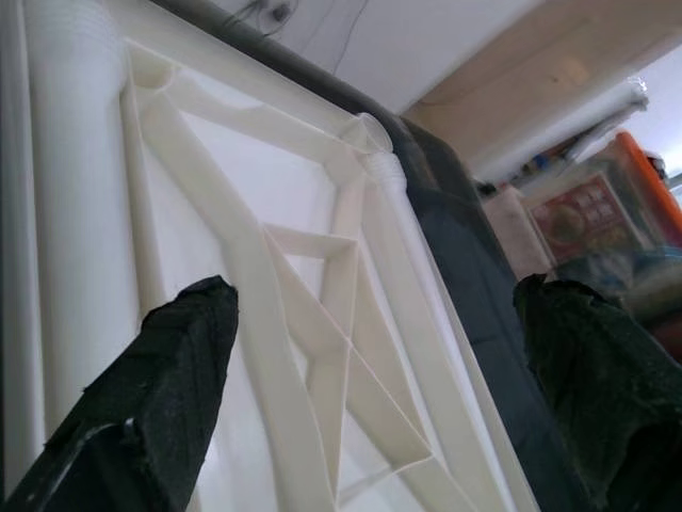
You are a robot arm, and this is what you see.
greater camera distance (point x=179, y=440, point x=654, y=286) = point x=654, y=286
measured depth of point x=172, y=493 = 0.07m
measured depth of point x=551, y=338 = 0.08m
est. distance point x=635, y=257 to point x=654, y=286 = 0.08m
depth reading for point x=562, y=401 = 0.08m
farther object (point x=611, y=417 | point x=635, y=257) = point x=635, y=257
point x=611, y=417 ↔ point x=551, y=338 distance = 0.02m
